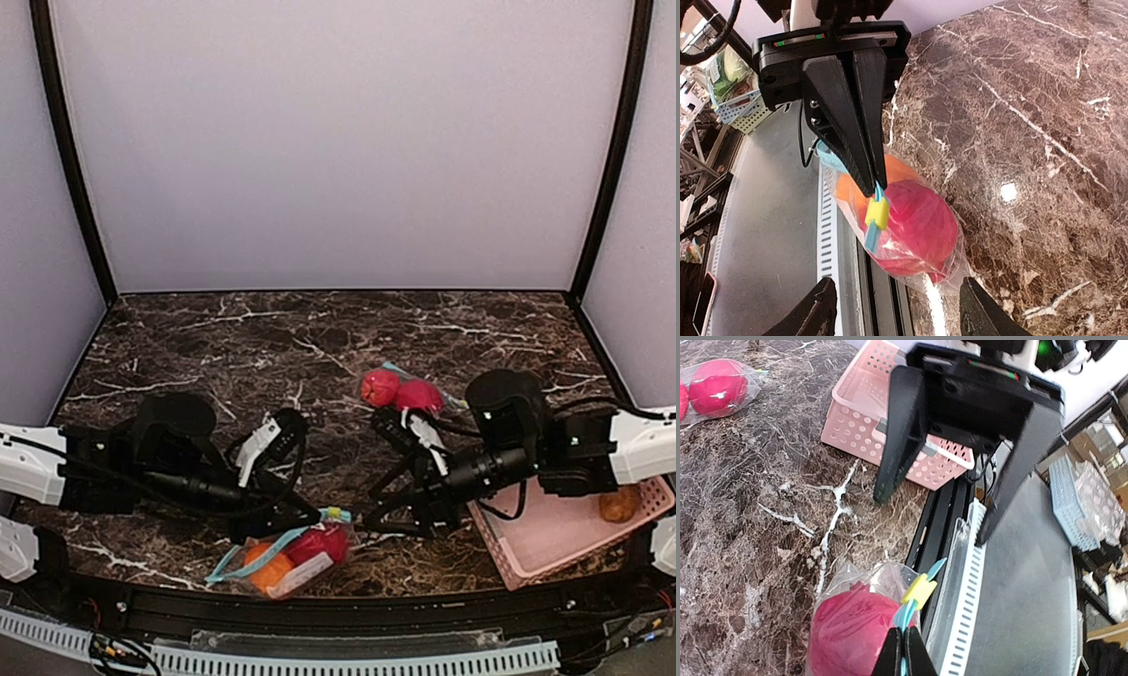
Does the direction the gripper faces take it within 3.5 cm of the red fruit at (918, 224)? Return a boolean.
true
Along the line the hand is pointing, how far ahead of the fingertips does the red fruit at (918, 224) lie (centimetres)?
approx. 5.6 cm
